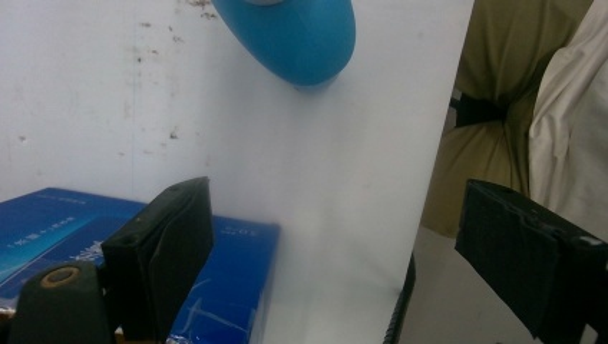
### Tell me the distance from the viewpoint to the blue box near column 79, row 222.
around 0.259 m

### Which is farther away in this picture, pixel column 136, row 113 or pixel column 528, row 146?
pixel column 528, row 146

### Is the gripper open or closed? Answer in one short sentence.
The gripper is open.

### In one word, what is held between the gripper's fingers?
Nothing

### 0.3 m: is the spot near column 297, row 36 farther than that from the camera? Write 1 for yes and 0 for no.
0

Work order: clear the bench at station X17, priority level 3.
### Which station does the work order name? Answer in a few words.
Station X17

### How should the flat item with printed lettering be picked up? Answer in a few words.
Grip opposite edges gently, without crushing

### Between pixel column 429, row 208 and the spot near column 297, row 36, what's the distance?
around 0.403 m

